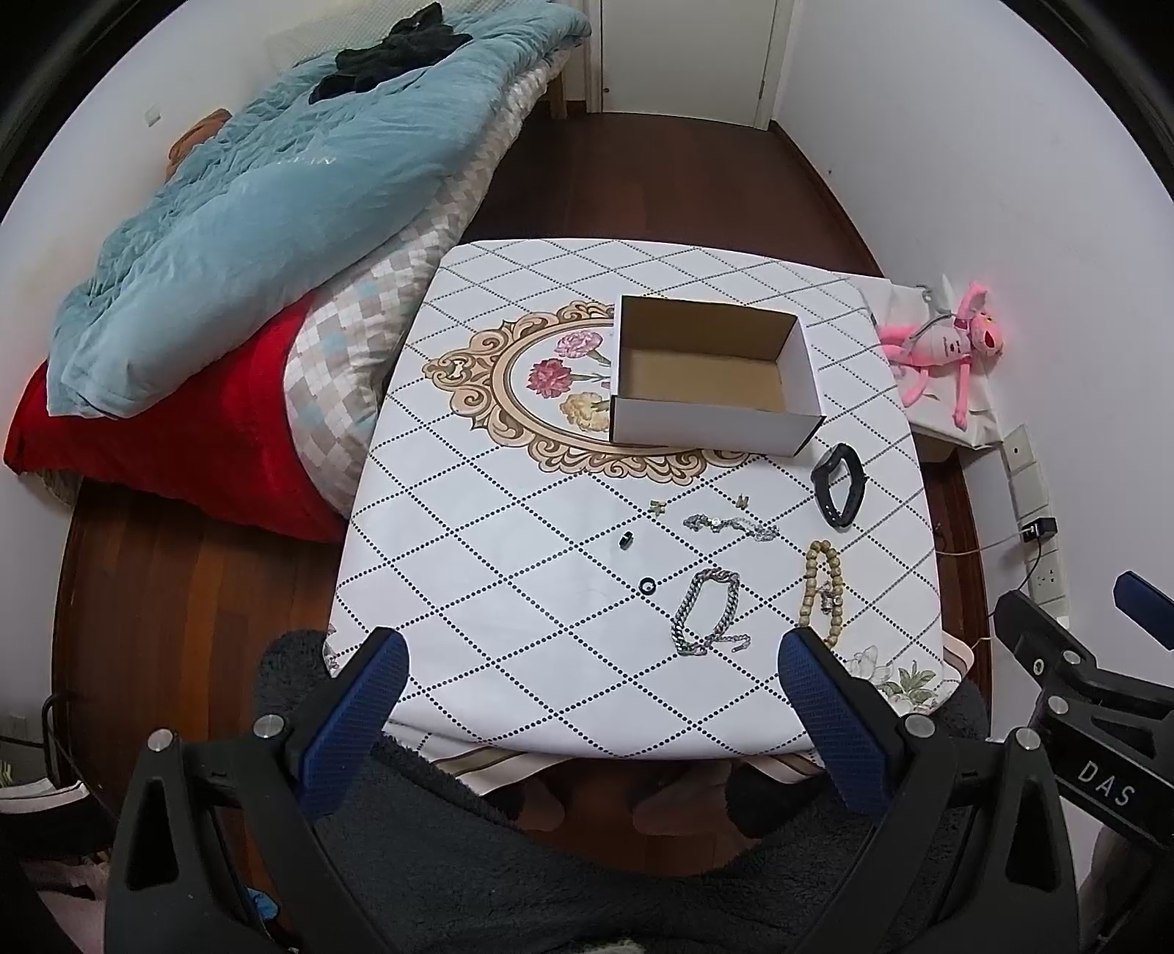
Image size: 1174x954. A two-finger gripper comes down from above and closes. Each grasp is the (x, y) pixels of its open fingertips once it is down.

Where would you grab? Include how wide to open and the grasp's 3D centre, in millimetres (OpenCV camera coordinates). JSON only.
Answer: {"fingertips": [[589, 357], [641, 356]], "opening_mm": 45, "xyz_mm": [21, -124, 382]}

